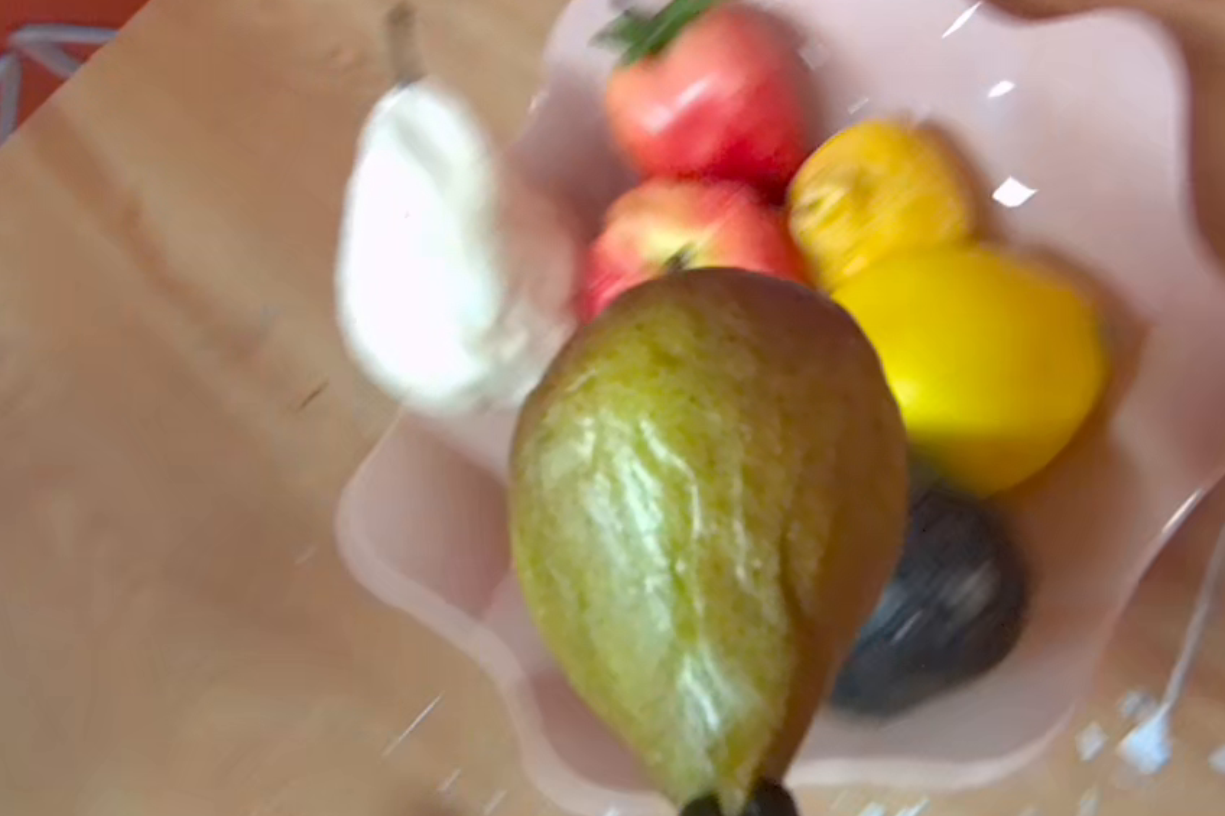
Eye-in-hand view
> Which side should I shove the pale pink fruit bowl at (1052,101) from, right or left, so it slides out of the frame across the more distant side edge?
right
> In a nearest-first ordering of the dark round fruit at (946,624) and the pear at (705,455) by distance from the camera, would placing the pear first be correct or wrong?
correct
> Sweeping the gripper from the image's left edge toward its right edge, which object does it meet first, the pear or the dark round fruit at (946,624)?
the pear
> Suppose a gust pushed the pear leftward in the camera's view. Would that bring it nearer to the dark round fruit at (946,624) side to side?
no
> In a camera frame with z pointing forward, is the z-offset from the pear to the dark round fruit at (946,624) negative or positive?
positive
